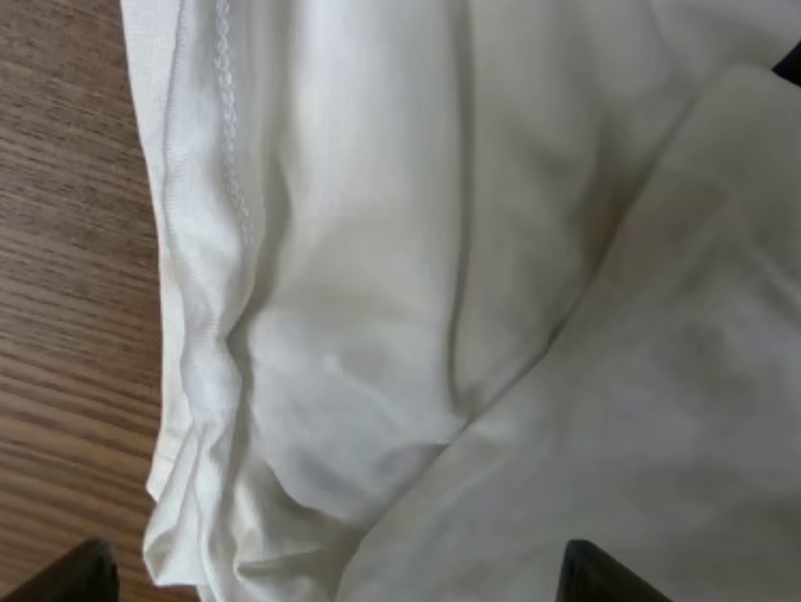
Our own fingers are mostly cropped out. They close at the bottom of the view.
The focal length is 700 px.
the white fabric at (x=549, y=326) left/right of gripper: right
